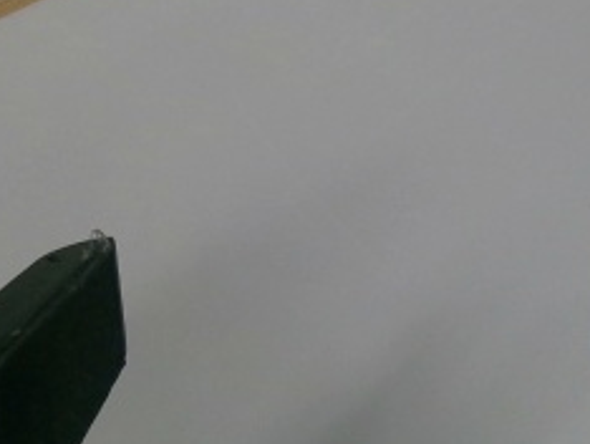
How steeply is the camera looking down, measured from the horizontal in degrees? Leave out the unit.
50
